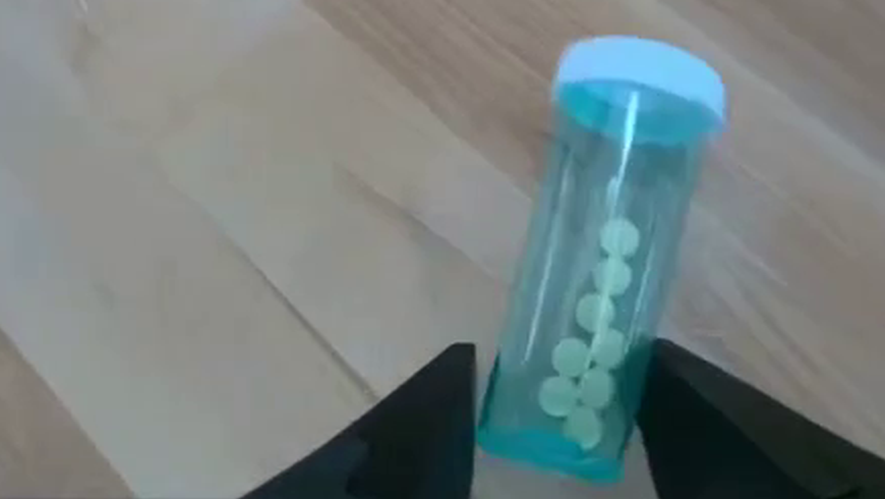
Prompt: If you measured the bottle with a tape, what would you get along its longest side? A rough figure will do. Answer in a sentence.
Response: It's about 0.07 m long.

